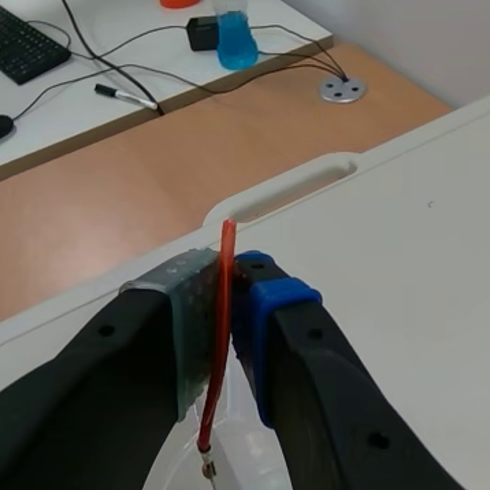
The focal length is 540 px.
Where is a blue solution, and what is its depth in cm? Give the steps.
Pixel: (238, 51)
Edge pixels: (219, 40), (253, 40)
Size in the image = 253 − 219 = 34 px
Physical size ≈ 5.7 cm
Depth = focal length × physical size / size in the image = 540 × 5.7 / 34 = 90.5 cm
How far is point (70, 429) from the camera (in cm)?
7.2
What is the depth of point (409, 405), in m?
0.28
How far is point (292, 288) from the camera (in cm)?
10.5
